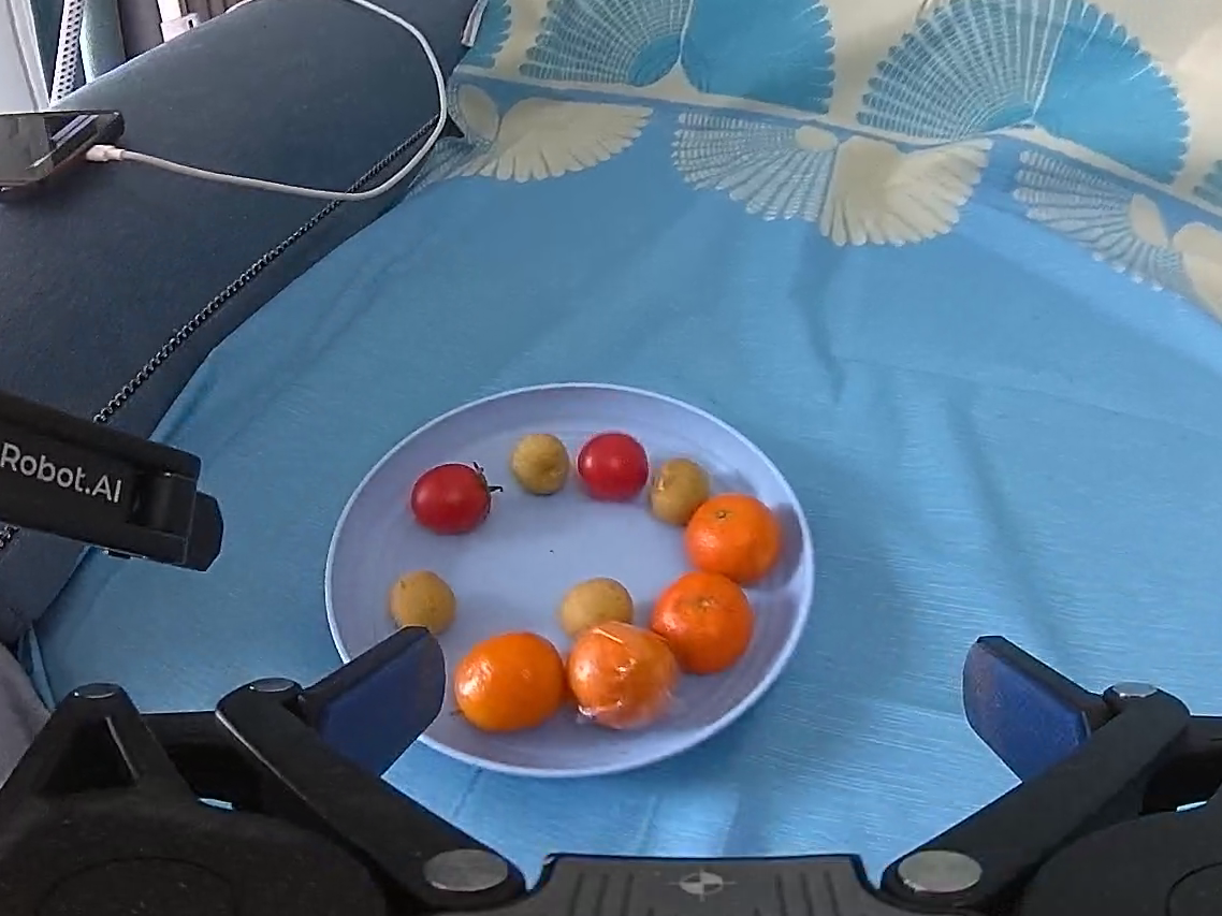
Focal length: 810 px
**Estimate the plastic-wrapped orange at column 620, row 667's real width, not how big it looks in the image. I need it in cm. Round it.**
4 cm

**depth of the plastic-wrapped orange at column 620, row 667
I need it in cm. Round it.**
26 cm

